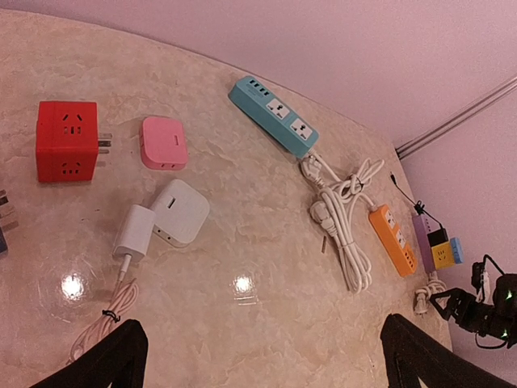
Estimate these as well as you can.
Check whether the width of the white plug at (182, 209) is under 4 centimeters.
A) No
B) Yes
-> A
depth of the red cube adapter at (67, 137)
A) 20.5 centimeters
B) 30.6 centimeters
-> A
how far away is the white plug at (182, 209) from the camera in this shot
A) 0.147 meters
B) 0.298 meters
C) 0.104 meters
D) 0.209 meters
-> B
